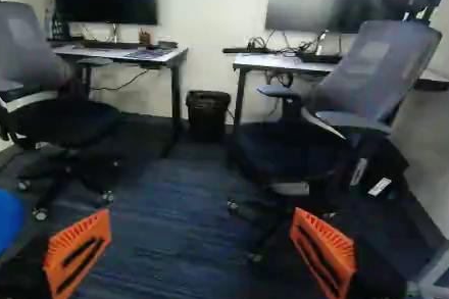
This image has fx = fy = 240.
Point to the black bin, then give the depth in centimetres.
Answer:
(208, 112), 203 cm
